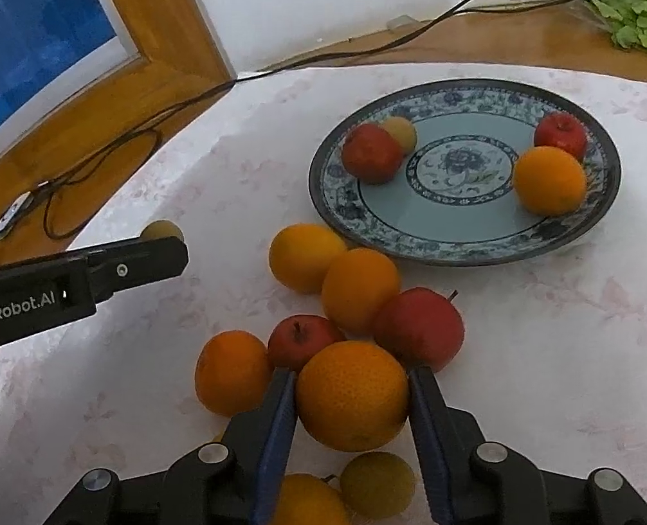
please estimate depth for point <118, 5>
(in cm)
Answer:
38.2 cm
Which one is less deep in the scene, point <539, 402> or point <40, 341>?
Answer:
point <539, 402>
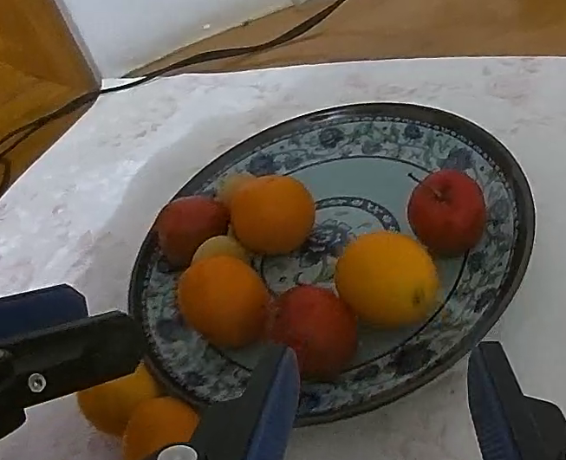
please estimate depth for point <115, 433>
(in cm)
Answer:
18.8 cm
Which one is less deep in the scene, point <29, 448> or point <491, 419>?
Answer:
point <491, 419>
